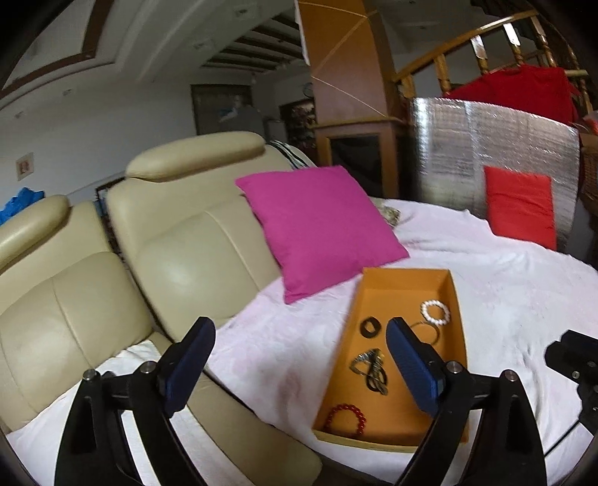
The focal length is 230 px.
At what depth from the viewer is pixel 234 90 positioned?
3.935 m

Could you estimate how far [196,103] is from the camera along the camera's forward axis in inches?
136.12

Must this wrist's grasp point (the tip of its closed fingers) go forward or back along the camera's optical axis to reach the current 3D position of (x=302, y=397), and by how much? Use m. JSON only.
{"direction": "forward", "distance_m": 0.198}

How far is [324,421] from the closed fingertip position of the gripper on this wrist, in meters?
0.245

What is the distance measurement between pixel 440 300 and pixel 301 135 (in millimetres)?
5080

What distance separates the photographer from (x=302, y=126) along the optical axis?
4.549m

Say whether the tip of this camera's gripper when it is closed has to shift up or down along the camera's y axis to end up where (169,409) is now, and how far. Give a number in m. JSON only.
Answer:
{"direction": "down", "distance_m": 0.020}

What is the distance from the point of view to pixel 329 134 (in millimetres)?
1050

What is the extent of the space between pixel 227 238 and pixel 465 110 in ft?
3.981

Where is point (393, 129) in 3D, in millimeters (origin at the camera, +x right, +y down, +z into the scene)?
(435, -587, 872)

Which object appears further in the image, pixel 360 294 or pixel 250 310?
pixel 250 310

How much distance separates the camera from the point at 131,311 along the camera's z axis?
0.497m

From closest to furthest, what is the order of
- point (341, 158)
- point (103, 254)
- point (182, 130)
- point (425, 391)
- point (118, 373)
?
1. point (425, 391)
2. point (118, 373)
3. point (103, 254)
4. point (341, 158)
5. point (182, 130)

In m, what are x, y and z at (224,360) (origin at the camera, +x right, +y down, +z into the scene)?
(-0.161, 0.225, 0.442)

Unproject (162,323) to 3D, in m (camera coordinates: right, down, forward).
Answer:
(-0.357, 0.175, 0.506)

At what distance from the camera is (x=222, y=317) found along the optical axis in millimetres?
514

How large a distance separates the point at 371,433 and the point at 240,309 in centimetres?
40.3

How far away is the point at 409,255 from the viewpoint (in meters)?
0.662

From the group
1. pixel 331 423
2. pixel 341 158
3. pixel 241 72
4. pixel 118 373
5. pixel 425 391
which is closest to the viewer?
pixel 425 391

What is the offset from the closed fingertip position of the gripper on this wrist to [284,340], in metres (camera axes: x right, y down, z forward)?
(-0.029, 0.135, 0.317)

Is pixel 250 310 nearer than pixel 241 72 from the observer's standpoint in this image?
Yes

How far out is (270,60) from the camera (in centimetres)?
334.3

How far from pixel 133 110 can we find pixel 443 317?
15.439ft

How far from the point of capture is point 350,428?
256 mm

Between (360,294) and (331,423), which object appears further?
(360,294)

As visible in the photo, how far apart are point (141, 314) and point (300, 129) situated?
510.9 centimetres

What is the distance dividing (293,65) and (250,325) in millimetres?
5215
